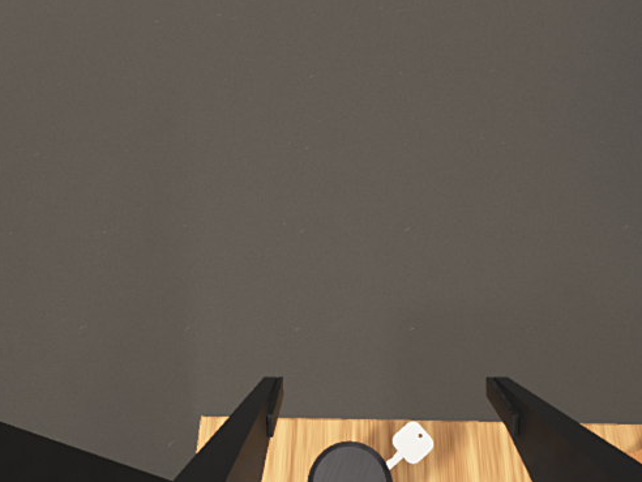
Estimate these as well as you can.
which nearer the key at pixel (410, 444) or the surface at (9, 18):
key at pixel (410, 444)
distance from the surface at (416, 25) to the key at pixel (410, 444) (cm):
179
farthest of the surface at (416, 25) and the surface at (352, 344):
surface at (416, 25)
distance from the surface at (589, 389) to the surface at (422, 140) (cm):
84
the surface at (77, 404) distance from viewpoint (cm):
145
